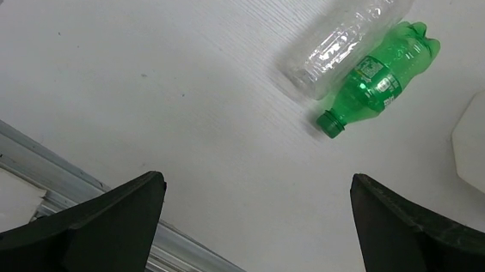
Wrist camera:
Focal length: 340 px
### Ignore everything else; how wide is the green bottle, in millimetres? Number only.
57

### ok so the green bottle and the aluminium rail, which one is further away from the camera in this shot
aluminium rail

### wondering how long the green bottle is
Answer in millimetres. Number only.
157

